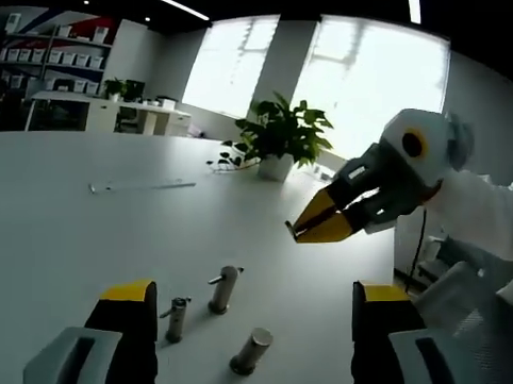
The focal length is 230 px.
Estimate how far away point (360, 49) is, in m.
2.118
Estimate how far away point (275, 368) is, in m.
0.185
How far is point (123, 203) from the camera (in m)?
0.404
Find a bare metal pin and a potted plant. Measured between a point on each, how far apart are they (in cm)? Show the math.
Bare metal pin: at (226, 282), depth ≈ 23.0 cm
Potted plant: at (282, 138), depth ≈ 86.6 cm
Offset across the image ≈ 33.0 cm
Depth offset = 86.6 - 23.0 = 63.6 cm
Distance = sqrt(offset across the image^2 + depth offset^2) = sqrt(33.0^2 + 63.6^2) = 71.7 cm
